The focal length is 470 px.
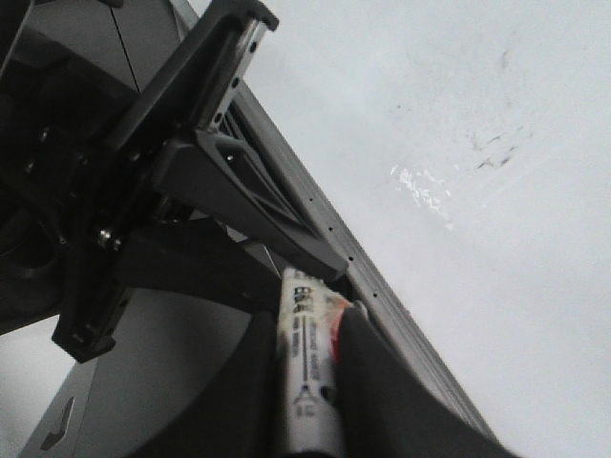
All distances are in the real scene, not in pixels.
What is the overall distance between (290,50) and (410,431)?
0.399 m

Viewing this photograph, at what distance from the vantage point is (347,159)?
1.116 ft

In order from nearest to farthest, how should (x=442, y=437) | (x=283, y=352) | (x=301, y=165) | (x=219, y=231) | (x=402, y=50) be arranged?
(x=442, y=437) < (x=283, y=352) < (x=219, y=231) < (x=402, y=50) < (x=301, y=165)

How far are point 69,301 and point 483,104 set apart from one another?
240mm

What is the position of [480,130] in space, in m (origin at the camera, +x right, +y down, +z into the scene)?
(0.101, -0.052, 0.276)

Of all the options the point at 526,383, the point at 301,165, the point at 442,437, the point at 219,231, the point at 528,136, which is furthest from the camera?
the point at 301,165

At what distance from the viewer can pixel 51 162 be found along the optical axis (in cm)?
16.0

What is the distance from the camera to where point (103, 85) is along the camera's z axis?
168mm

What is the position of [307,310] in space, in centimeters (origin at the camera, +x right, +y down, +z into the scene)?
(0.0, 2.3, 11.9)

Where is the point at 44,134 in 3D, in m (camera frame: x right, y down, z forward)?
(-0.092, -0.029, 0.163)

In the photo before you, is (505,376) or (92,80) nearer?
(92,80)

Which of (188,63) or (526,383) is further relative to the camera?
(526,383)

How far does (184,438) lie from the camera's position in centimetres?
6.4

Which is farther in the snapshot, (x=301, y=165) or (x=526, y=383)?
(x=301, y=165)

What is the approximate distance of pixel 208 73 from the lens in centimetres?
16.9

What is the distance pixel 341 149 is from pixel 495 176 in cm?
12.0

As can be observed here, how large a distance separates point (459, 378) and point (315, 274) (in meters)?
0.140

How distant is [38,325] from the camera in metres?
0.405

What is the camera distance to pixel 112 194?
16.2 cm

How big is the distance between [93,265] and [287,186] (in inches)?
8.58

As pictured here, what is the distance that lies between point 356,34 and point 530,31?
0.136 metres

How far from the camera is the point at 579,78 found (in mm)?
246

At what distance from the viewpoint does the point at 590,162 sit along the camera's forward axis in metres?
0.234
